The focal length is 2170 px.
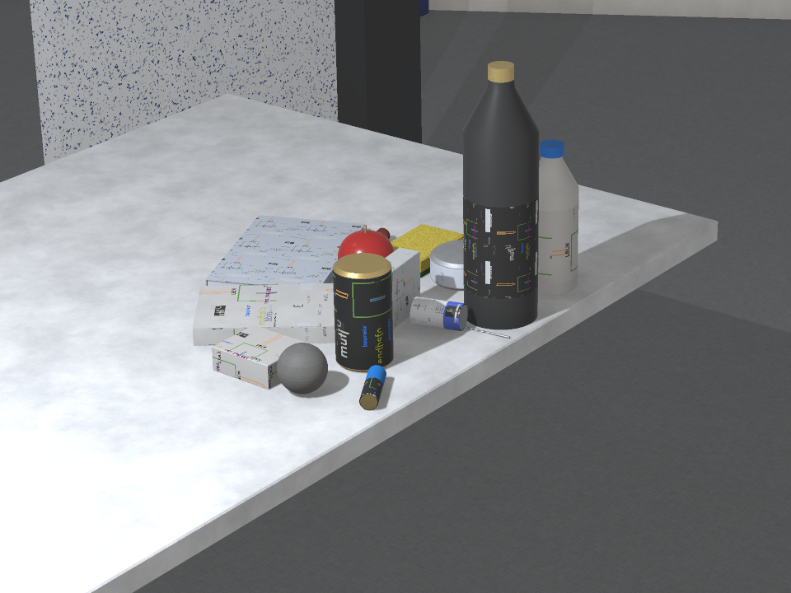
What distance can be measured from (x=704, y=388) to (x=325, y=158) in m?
1.036

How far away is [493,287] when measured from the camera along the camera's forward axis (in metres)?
2.527

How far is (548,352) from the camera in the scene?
12.963 ft

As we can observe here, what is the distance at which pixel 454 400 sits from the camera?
148.90 inches

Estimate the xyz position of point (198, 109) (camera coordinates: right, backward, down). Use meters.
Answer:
(-0.297, -3.274, -0.281)

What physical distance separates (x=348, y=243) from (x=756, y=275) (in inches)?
69.73

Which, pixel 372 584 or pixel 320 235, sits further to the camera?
pixel 372 584

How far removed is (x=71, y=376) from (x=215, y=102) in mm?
935

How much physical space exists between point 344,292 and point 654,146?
2598 millimetres

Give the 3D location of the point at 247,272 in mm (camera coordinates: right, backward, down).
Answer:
(-183, -2684, -30)

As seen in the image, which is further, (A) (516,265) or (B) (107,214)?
(B) (107,214)

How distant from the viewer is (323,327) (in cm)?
251.6

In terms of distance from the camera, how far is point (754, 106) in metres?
5.139

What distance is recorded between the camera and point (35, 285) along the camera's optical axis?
269.1 centimetres

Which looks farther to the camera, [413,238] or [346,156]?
[346,156]

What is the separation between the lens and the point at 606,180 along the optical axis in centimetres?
472.1

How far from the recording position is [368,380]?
238.8cm
